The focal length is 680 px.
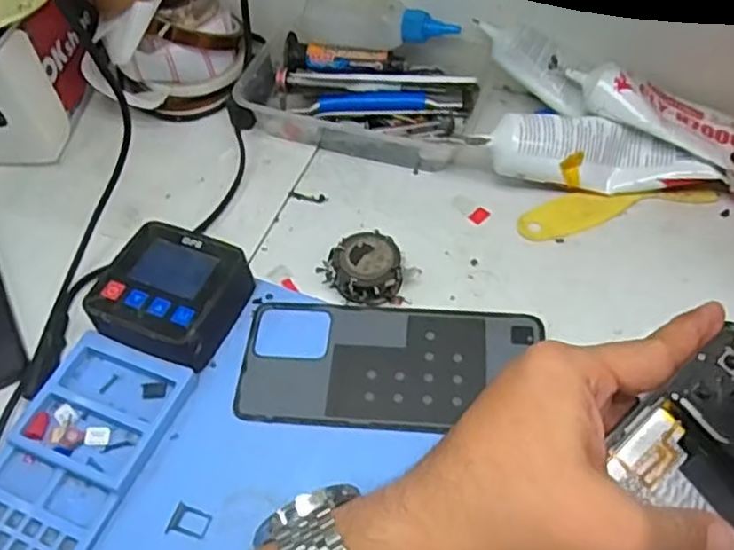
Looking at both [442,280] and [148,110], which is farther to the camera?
[148,110]

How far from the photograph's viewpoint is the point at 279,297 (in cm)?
39.9

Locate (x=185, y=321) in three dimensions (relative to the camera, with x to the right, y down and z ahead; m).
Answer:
(-0.094, 0.024, 0.356)

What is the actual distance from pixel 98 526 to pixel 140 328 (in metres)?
0.096

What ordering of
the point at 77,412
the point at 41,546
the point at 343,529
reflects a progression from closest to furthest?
1. the point at 343,529
2. the point at 41,546
3. the point at 77,412

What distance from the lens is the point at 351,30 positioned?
48.7cm

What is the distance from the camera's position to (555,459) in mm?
233

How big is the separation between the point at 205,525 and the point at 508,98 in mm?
361

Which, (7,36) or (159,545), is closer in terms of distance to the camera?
(159,545)

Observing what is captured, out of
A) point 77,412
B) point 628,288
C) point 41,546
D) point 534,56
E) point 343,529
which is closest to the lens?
point 343,529

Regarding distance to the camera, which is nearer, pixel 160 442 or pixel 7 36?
pixel 160 442

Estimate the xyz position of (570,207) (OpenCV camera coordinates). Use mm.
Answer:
(130, -43, 437)

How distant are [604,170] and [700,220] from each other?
2.59 inches

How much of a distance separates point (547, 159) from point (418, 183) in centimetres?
8.6

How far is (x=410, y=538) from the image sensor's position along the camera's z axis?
231mm

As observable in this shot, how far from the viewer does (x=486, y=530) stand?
22.6cm

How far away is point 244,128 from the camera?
1.611 feet

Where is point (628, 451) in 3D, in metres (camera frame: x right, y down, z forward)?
(0.106, 0.072, 0.278)

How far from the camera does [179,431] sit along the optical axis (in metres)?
0.348

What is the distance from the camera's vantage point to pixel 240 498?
326 millimetres

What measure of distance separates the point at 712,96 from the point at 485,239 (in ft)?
0.747

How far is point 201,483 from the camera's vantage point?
1.086 ft

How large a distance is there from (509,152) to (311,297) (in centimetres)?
15.0
